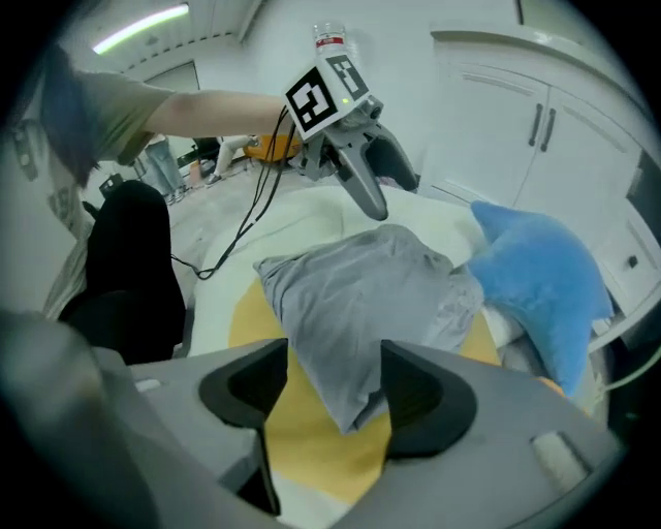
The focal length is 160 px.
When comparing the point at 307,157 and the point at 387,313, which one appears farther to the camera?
the point at 307,157

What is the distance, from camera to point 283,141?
3.982 feet

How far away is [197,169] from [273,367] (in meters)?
3.62

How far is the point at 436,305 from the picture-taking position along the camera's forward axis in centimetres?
14.3

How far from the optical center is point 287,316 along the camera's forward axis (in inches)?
6.27

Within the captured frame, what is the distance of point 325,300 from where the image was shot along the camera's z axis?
0.522 feet

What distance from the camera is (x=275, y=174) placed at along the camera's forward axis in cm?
144.8

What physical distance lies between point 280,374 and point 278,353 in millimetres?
17

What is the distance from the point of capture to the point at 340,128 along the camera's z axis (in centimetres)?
13.2

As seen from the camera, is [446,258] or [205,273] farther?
[205,273]

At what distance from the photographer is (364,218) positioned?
1.197ft

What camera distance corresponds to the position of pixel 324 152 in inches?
6.19

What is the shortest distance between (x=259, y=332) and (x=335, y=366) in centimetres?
12.4

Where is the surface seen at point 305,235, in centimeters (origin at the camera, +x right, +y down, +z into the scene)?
(-5.3, -6.5, 33.0)

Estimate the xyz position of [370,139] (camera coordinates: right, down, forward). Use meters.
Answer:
(0.049, -0.154, 0.159)

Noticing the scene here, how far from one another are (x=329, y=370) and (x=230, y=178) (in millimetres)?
2355

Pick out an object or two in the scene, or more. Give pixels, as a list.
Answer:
- cloth (362, 299)

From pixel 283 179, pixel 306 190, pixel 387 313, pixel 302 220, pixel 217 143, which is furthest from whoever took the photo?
pixel 217 143
